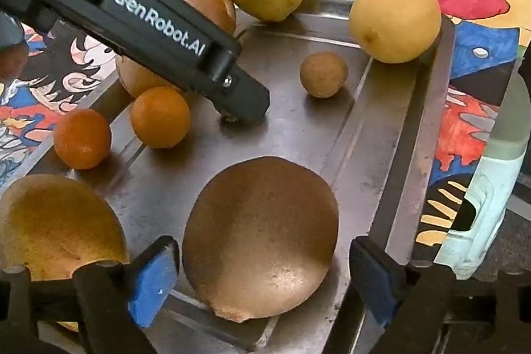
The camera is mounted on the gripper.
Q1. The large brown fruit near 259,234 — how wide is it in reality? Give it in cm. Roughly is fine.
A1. 5 cm

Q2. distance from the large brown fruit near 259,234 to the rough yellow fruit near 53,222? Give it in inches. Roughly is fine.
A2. 3 in

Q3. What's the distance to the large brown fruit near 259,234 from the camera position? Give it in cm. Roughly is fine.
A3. 12 cm

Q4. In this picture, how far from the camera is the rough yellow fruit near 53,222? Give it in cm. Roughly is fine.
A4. 14 cm

